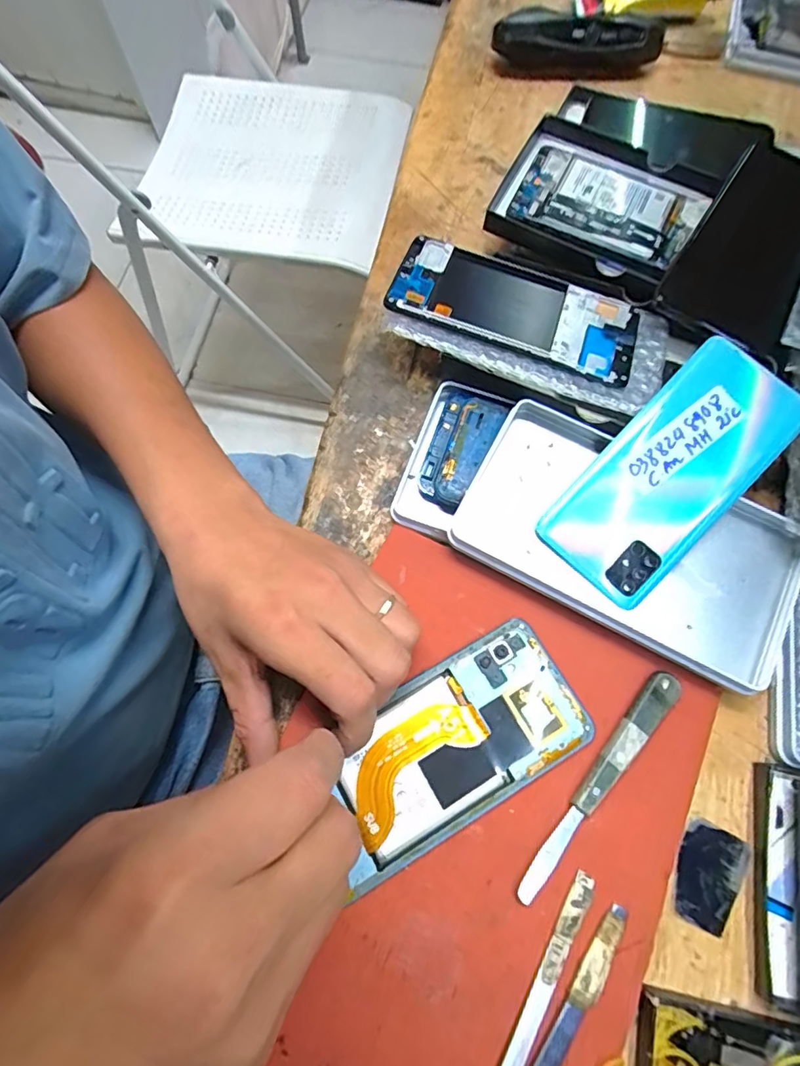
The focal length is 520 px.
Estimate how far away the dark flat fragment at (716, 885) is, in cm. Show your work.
Edge pixels: (724, 829), (689, 923)
True size across the view ~ 4.9 cm
Size in the image = sqrt((724 - 689)**2 + (923 - 829)**2) = 100 px
Distance = focal length * true size / size in the image = 520 * 4.9 / 100 = 25.5 cm
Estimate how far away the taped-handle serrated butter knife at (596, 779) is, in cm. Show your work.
Edge pixels: (672, 675), (521, 902)
True size across the view ~ 13.8 cm
Size in the image = sqrt((672 - 521)**2 + (902 - 675)**2) = 273 px
Distance = focal length * true size / size in the image = 520 * 13.8 / 273 = 26.3 cm
